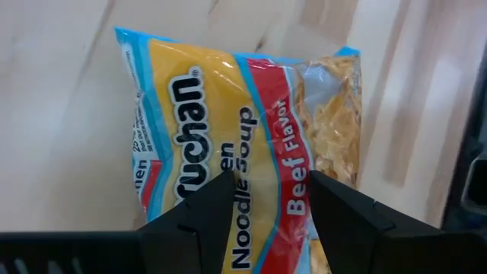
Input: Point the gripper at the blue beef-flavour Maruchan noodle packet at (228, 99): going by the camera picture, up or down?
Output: up
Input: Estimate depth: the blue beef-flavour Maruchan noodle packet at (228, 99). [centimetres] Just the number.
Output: 9.5
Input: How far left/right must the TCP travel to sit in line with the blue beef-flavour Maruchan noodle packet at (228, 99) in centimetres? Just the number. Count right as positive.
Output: -1.7
